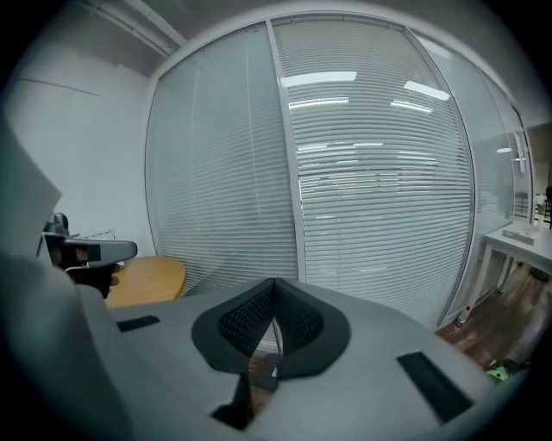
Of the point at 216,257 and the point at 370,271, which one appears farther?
the point at 216,257

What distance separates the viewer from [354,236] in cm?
45.4

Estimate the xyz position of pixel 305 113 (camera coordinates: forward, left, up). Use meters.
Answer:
(0.423, -0.111, 0.413)

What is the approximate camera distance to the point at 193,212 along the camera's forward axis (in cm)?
60.1

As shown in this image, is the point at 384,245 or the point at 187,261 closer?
the point at 384,245

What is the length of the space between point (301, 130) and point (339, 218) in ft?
1.200

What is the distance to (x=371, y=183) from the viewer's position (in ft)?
1.353

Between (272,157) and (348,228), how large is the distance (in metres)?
0.402

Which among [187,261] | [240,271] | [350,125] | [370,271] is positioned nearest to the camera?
[350,125]

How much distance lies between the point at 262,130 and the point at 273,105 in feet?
0.413

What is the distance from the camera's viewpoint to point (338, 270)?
1.591ft

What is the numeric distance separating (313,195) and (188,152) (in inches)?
26.23

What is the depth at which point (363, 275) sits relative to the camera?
0.464 meters

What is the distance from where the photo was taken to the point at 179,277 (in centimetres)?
48.1

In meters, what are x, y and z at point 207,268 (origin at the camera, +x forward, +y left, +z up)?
(0.633, 0.383, -0.275)

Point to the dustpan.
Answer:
(261, 378)

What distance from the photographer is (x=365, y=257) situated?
454 millimetres

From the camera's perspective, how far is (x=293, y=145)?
1.488 feet
